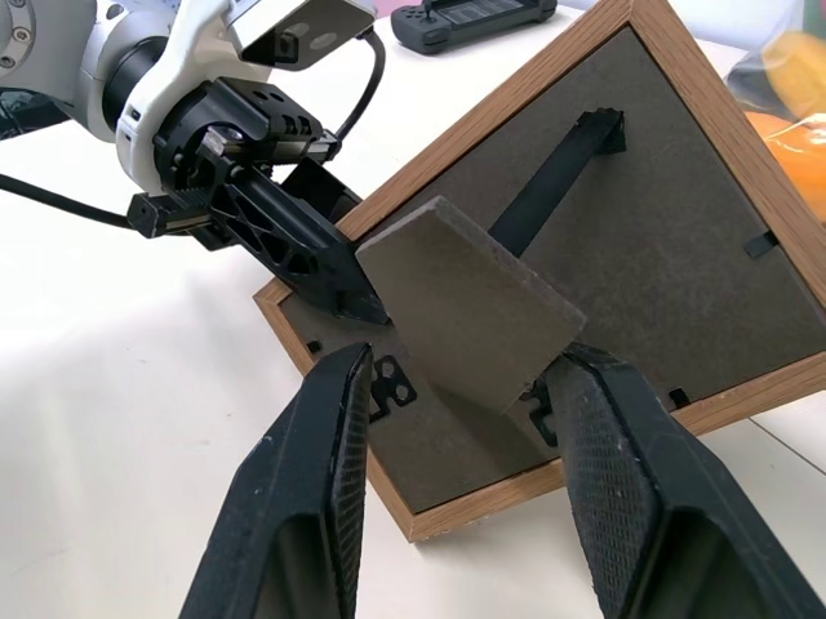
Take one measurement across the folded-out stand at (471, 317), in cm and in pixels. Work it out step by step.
Real span ≈ 4.4 cm
Opposite edges: (374, 236), (539, 374)
Apparent span = √((539 - 374)² + (374 - 236)²) = 215 px
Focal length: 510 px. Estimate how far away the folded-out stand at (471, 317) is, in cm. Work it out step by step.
Depth = focal length · real span / apparent span = 510 · 4.4 / 215 = 10.4 cm
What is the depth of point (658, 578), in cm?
6.1
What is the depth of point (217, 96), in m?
0.175
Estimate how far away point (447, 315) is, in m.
0.105
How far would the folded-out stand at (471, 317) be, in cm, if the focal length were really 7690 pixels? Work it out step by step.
Depth = focal length · real span / apparent span = 7690 · 4.4 / 215 = 157.4 cm
